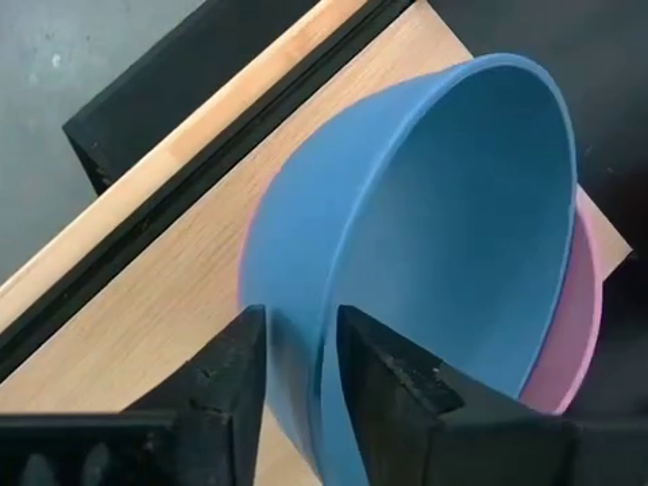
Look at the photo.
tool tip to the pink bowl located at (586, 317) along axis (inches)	2.5
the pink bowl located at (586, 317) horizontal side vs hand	right
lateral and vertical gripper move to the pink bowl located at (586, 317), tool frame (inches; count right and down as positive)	(4.9, 1.3)
